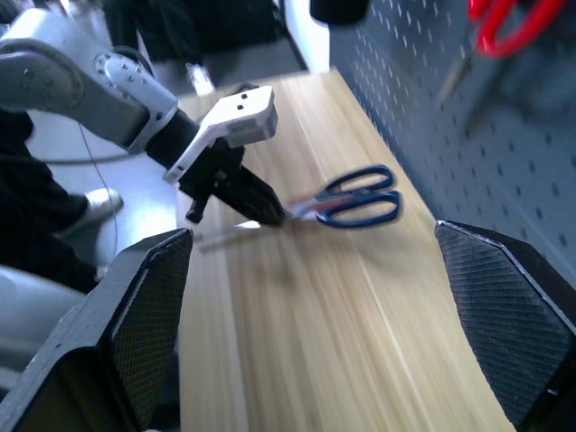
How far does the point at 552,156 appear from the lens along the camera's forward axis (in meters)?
0.24

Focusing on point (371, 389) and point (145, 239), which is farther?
point (371, 389)

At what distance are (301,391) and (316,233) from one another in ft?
0.52

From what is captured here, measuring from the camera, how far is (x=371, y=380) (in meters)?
0.28

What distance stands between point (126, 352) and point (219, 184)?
26.5 centimetres

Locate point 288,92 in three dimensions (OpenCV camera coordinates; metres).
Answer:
(0.000, -0.199, 0.573)

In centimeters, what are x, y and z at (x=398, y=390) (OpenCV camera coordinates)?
(8.3, 13.2, 26.8)

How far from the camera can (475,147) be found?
317 mm

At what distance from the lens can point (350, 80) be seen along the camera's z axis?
604 mm

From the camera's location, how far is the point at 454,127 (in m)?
0.34

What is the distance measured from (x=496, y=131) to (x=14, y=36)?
352 mm

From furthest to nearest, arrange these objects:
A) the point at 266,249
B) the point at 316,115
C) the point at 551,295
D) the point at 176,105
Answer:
the point at 316,115 → the point at 266,249 → the point at 176,105 → the point at 551,295

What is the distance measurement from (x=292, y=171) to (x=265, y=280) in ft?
0.52

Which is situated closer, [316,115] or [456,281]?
[456,281]

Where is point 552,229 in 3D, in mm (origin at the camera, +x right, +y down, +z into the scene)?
(189, 9, 255)

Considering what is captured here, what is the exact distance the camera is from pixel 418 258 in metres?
0.34

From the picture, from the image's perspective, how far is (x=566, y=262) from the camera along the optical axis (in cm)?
25.2

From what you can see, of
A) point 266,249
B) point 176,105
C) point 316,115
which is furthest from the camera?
point 316,115

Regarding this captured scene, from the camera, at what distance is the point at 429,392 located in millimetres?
265

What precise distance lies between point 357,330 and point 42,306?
1.088ft

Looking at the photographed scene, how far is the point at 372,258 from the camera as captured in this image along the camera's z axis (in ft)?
1.15

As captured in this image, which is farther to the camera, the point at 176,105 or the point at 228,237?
the point at 228,237

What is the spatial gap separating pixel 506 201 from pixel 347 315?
164mm
